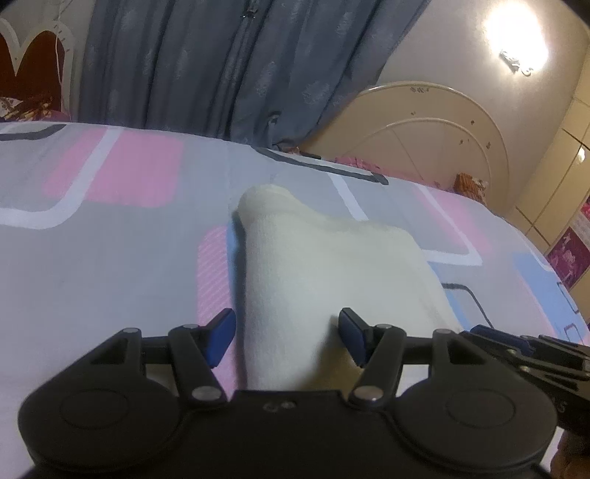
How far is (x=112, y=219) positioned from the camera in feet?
0.691

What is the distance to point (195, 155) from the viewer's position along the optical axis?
1.113 feet

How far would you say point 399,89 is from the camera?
1.155m

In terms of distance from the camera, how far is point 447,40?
0.954 m

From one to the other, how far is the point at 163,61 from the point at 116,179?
968mm

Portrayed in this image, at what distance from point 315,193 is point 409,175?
1.424 m

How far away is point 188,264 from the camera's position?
20.9 cm

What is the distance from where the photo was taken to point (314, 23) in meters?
0.835

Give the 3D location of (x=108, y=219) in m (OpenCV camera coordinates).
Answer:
(-0.161, -0.027, 0.210)

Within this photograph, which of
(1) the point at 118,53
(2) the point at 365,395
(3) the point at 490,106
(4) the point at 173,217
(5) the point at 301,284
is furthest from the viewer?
(3) the point at 490,106

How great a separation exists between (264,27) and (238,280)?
111.2 cm

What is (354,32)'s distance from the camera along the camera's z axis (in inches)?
35.30

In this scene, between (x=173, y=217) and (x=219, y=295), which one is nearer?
(x=219, y=295)

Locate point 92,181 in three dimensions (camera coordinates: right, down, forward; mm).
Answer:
(-212, -74, 238)

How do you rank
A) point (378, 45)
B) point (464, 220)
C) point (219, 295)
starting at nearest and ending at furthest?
point (219, 295) → point (464, 220) → point (378, 45)

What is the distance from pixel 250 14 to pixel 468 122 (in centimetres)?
137.3

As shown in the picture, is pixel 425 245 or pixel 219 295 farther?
pixel 425 245

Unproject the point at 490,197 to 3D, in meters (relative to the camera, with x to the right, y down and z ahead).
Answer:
(1.654, -0.423, 1.770)

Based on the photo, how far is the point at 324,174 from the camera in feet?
1.363

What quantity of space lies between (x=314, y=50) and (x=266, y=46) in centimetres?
19.9

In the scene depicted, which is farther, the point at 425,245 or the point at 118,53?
the point at 118,53

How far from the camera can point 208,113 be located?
1.096 metres

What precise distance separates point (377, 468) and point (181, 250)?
0.693 ft
